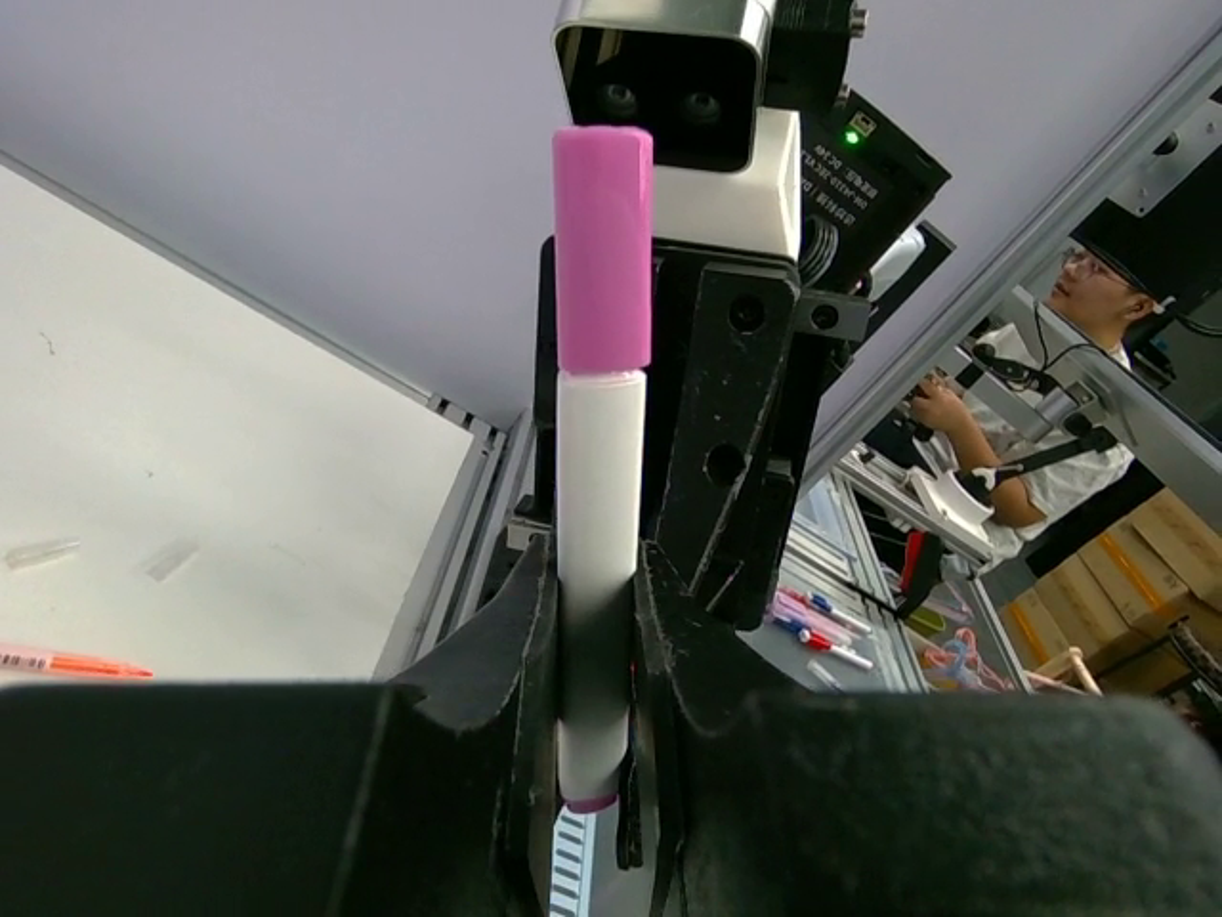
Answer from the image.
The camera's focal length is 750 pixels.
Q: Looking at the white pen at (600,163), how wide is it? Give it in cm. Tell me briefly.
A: About 1.3 centimetres, judging by the image.
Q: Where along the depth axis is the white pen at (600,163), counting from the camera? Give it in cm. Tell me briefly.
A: It's roughly 9.7 centimetres from the lens.
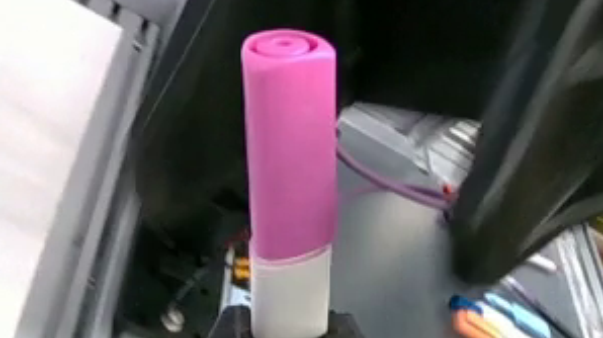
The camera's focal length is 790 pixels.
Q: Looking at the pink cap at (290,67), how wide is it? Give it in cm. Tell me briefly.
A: About 1.2 centimetres, judging by the image.
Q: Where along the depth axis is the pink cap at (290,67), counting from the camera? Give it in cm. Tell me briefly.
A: It's roughly 9.9 centimetres from the lens.
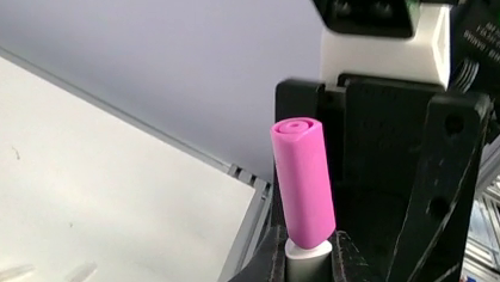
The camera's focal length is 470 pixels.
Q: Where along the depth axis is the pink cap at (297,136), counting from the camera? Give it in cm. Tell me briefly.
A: It's roughly 11.1 centimetres from the lens.
